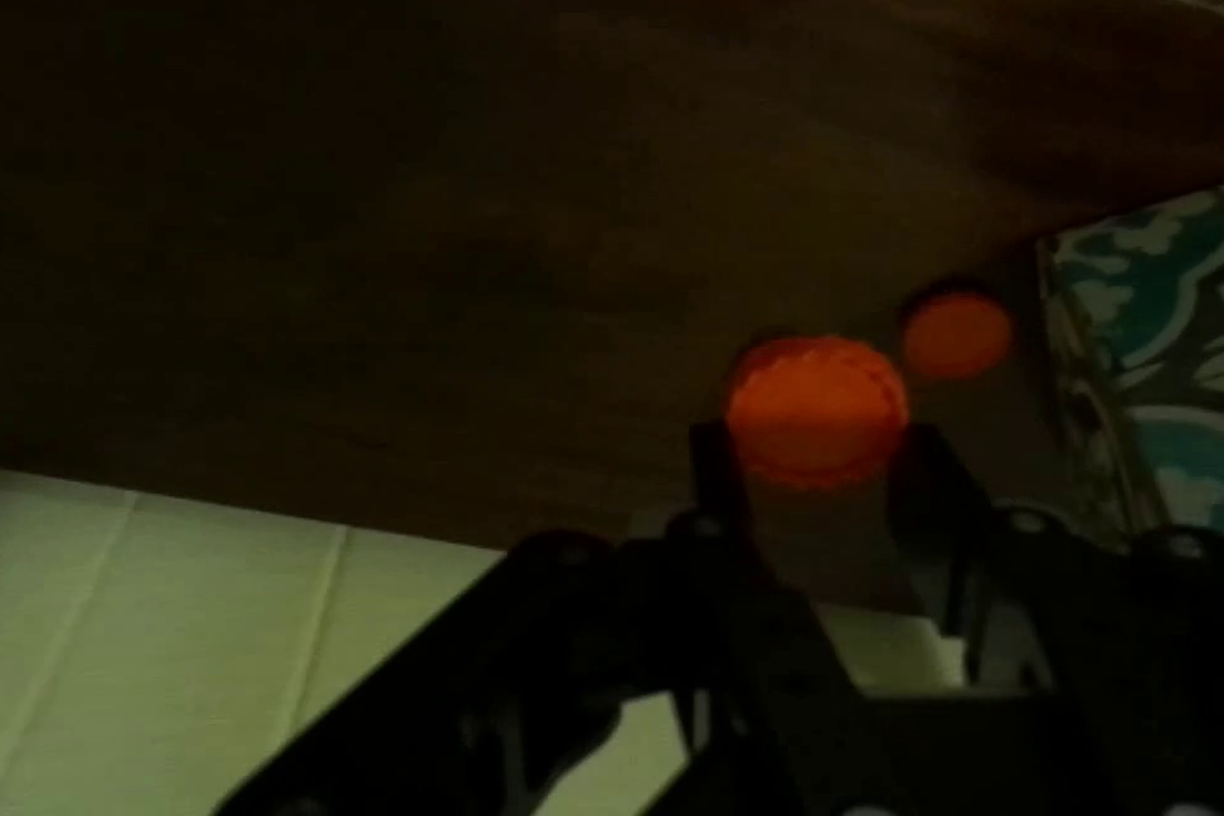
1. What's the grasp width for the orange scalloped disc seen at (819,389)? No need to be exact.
31 mm.
